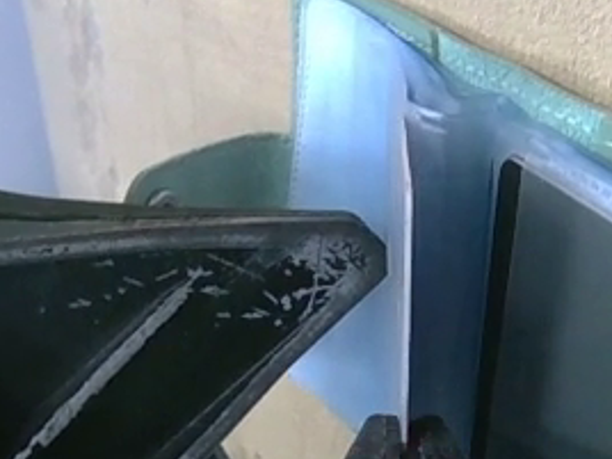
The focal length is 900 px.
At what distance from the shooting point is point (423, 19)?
0.16 m

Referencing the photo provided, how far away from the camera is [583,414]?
4.60 inches

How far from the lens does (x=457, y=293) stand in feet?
0.45

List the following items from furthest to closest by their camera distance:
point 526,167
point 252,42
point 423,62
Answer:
1. point 252,42
2. point 423,62
3. point 526,167

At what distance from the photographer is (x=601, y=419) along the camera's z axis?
113 millimetres

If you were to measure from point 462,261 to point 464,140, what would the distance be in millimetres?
18

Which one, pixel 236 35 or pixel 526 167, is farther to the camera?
pixel 236 35

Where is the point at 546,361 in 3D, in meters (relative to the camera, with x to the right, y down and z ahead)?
(0.034, 0.019, 0.123)

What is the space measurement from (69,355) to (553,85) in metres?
0.10

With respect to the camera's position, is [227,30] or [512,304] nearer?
[512,304]

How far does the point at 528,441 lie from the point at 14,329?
0.298 feet

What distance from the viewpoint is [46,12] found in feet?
1.82

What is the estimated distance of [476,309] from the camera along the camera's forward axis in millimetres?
137

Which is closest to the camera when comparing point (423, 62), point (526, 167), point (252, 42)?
point (526, 167)

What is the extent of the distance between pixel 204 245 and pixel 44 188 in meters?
0.57

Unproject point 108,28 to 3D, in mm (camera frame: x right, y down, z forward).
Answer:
(-82, -84, 404)

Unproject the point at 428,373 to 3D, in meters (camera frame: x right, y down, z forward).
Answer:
(0.019, 0.023, 0.140)

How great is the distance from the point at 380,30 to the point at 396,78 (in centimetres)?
1.5

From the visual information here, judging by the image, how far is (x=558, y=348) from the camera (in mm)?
121

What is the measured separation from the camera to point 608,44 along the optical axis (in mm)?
116

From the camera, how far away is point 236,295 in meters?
0.17

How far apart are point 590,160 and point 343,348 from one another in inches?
3.68
